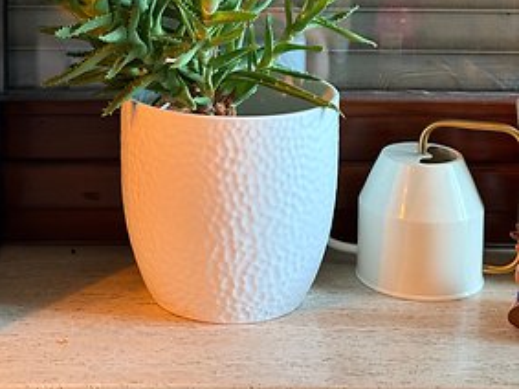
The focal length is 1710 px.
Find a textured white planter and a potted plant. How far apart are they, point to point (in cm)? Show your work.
Textured white planter: pixel (230, 206), depth ≈ 137.3 cm
Potted plant: pixel (200, 19), depth ≈ 135.5 cm
Offset across the image ≈ 15.2 cm
Depth offset = 137.3 - 135.5 = 1.8 cm
Total distance = sqrt(offset across the image^2 + depth offset^2) = sqrt(15.2^2 + 1.8^2) = 15.3 cm
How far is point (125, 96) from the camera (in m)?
1.377
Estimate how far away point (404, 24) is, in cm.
158.3
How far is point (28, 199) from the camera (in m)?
1.571
